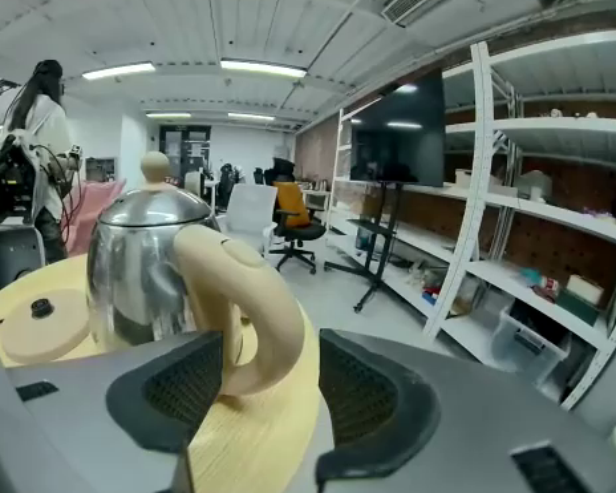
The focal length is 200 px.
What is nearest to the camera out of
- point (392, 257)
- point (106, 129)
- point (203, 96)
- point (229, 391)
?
point (229, 391)

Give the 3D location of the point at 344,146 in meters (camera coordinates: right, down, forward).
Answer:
(0.514, -1.294, 2.477)

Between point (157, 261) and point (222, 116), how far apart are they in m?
5.80

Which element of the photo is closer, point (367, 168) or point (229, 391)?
point (229, 391)

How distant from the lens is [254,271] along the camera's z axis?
0.10 meters

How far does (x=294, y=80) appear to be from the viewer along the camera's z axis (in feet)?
10.04

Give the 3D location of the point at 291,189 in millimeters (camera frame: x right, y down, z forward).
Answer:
(-167, -609, 2076)

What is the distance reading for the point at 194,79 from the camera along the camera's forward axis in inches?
108.68

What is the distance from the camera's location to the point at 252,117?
441.9 cm

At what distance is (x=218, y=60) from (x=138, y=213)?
393.2cm

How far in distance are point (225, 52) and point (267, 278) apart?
377.2cm

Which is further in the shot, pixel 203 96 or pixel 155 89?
pixel 203 96

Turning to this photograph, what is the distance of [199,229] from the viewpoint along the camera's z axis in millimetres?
114

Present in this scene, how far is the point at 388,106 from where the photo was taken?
137.6cm

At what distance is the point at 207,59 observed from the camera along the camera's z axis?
2.20 m

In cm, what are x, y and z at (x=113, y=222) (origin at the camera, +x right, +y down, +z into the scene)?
(-13.0, -1.4, 9.6)

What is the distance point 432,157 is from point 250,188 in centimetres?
142.8

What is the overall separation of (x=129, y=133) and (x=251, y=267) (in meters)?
5.87

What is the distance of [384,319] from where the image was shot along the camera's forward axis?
5.043 ft

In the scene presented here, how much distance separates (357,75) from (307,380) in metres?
4.18

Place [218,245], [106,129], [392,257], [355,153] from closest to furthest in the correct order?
[218,245] < [355,153] < [392,257] < [106,129]

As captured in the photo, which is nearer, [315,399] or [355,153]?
[315,399]

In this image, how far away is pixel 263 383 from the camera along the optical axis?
12.2cm
